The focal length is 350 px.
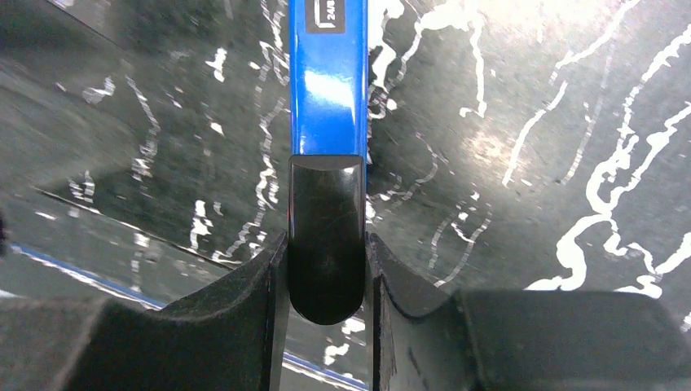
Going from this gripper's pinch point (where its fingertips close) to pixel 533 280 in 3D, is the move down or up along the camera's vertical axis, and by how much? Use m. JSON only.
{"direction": "down", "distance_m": 0.030}

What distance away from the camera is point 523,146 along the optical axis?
17.3cm

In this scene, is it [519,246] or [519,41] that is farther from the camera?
[519,246]

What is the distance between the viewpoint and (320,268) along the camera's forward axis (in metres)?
0.12

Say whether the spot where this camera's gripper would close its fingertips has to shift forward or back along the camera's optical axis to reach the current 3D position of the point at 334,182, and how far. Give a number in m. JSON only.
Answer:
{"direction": "back", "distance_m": 0.032}

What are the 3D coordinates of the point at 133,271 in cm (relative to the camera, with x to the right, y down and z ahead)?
(-16.3, 5.6, 26.8)

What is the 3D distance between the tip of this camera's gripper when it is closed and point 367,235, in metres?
0.02

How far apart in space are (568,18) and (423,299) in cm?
14.1

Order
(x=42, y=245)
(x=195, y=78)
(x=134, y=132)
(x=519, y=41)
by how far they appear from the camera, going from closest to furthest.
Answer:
(x=519, y=41)
(x=195, y=78)
(x=134, y=132)
(x=42, y=245)

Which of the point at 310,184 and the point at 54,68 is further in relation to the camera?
the point at 54,68

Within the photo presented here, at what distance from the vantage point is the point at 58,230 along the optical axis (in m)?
0.26

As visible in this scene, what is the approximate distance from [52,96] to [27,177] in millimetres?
75

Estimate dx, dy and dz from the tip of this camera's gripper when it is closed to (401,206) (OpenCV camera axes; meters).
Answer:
(0.039, -0.013, 0.051)

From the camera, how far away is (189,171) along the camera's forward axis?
0.21 meters

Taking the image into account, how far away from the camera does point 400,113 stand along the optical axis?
0.579 ft

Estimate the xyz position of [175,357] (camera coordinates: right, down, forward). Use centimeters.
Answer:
(-2.5, 2.3, 5.1)

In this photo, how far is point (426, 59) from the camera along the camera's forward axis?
0.16 meters

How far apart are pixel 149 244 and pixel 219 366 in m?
0.22

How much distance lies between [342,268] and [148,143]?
0.519 feet

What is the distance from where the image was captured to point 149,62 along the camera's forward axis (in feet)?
0.62

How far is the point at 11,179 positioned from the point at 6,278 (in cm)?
11.0

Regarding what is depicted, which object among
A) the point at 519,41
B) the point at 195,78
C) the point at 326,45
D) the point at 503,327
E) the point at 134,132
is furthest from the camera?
the point at 134,132

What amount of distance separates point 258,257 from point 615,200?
177 mm

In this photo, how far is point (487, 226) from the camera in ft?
0.64

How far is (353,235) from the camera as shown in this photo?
12.2cm

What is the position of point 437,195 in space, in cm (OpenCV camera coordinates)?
(5.0, -0.2, 19.3)

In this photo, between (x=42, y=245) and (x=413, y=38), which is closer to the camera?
(x=413, y=38)
